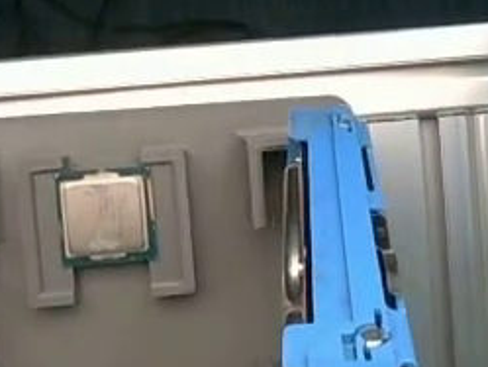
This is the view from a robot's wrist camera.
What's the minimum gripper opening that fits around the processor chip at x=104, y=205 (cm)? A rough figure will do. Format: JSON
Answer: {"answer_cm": 4}
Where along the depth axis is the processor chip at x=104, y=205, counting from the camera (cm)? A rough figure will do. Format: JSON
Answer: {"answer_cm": 31}
